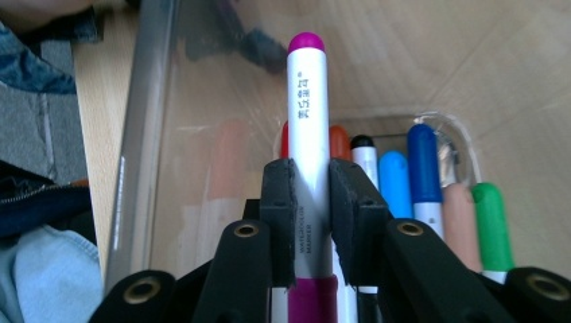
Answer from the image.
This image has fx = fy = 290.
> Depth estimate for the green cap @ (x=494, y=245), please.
15 centimetres
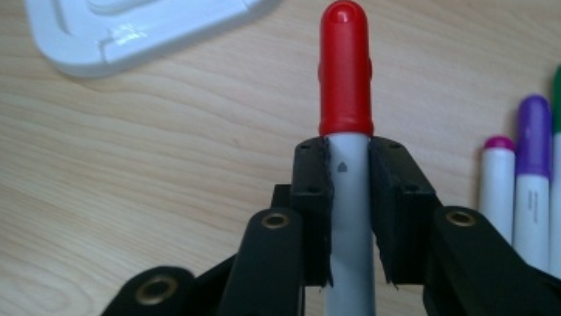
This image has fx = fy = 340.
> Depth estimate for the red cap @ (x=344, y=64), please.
11 centimetres
